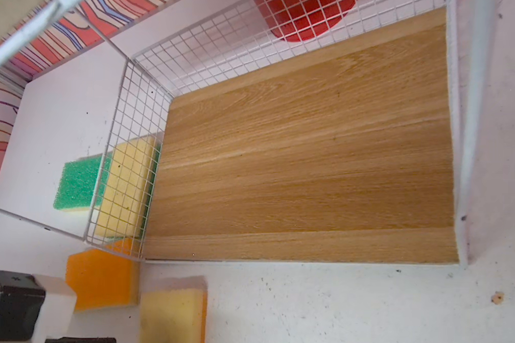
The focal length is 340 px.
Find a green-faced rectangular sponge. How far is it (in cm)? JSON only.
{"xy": [79, 176], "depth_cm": 48.8}
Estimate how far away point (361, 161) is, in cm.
26.8
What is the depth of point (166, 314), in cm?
32.9
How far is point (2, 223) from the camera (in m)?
0.63
